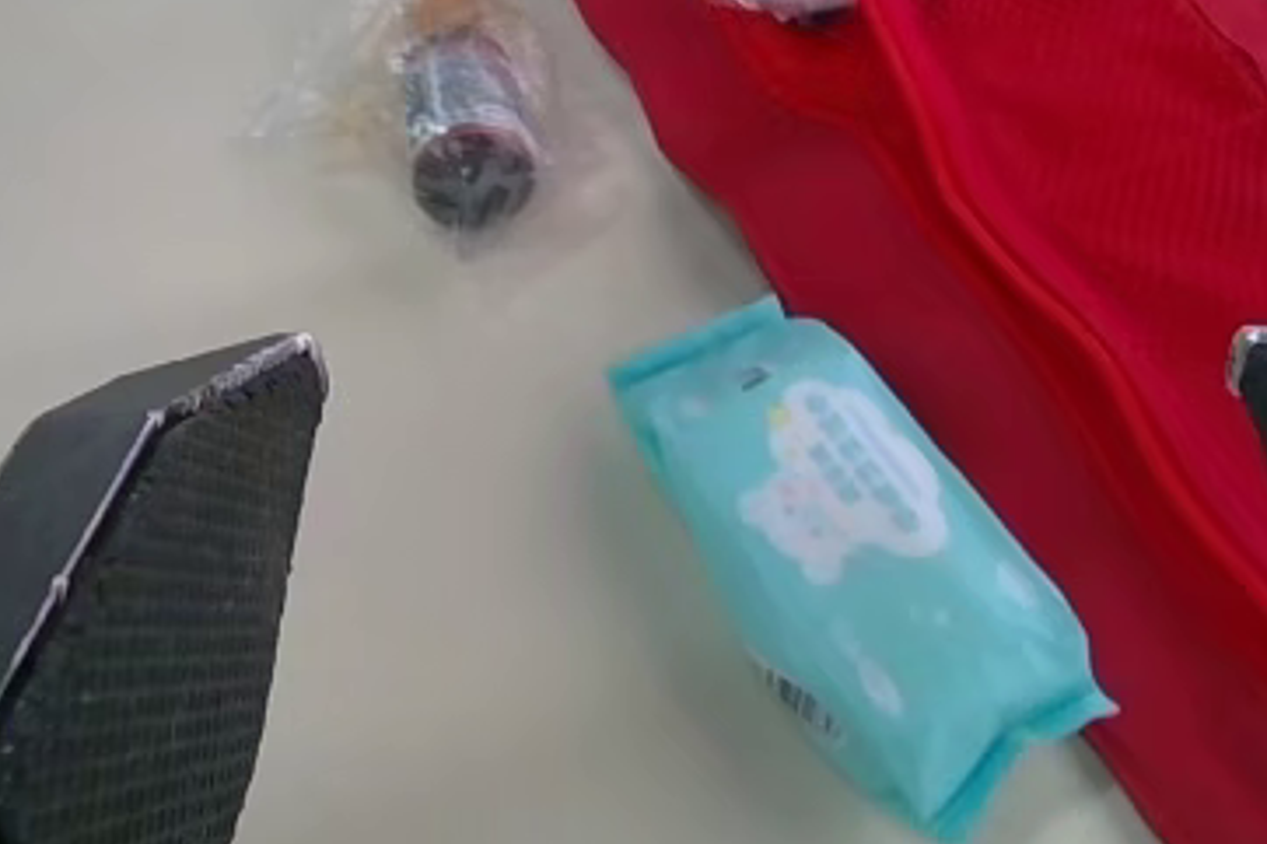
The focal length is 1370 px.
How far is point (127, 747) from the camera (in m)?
0.07
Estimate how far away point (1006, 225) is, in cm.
29.1
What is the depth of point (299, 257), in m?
0.29
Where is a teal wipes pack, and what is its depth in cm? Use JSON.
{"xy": [897, 618], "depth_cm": 22.6}
